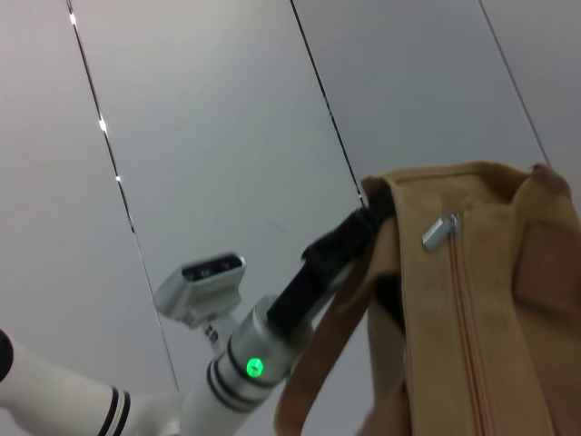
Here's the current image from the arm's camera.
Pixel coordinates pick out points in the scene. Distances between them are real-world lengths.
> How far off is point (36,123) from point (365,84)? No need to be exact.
They're about 21 in apart.
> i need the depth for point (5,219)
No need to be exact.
That's 31 in.
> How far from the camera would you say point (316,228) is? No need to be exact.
The camera is 38 in from point (316,228).
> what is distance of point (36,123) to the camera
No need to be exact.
It's about 33 in away.
